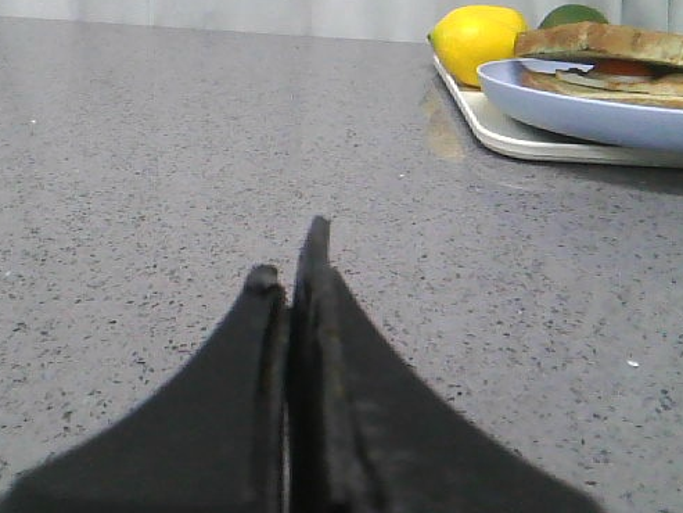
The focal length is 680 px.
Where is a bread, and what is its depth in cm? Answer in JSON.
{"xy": [579, 39], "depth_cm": 44.3}
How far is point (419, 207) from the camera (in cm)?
37.1
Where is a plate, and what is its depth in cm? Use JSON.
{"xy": [628, 125], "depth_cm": 38.9}
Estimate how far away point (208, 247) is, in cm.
32.1
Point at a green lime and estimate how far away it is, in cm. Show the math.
Location: (575, 11)
Edges: (545, 17), (600, 12)
Apparent size = √((600 - 545)² + (17 - 12)²) = 55 px
Real size ≈ 5.0 cm
Depth = focal length × real size / apparent size = 680 × 5.0 / 55 = 61.8 cm
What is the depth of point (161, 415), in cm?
7.2
